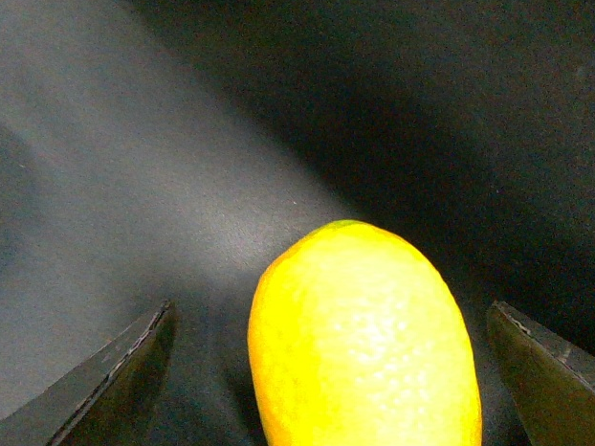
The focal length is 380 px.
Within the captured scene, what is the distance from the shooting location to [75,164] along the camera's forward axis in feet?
0.469

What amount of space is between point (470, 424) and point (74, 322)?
0.127 metres

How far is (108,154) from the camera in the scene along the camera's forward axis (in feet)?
0.477

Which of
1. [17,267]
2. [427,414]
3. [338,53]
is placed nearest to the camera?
[427,414]

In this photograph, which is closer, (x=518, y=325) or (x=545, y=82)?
(x=518, y=325)

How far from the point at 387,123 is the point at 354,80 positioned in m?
0.023

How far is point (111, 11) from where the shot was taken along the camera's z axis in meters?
0.154

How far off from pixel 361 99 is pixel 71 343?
0.144 m

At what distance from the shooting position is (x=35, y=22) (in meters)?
0.152

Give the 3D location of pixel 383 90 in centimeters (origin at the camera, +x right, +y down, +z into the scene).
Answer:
(3.6, -5.6, 16.2)

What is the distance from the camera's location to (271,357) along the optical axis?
85mm

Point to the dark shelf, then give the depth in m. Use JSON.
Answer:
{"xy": [135, 139], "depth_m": 0.148}

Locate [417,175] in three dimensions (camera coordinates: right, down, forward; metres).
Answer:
(0.049, -0.019, 0.155)

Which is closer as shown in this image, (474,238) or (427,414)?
(427,414)

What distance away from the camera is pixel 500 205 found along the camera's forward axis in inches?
6.07

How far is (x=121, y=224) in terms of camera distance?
141 millimetres

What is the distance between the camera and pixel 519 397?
8.6 cm

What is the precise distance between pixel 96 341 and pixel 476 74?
0.614 ft
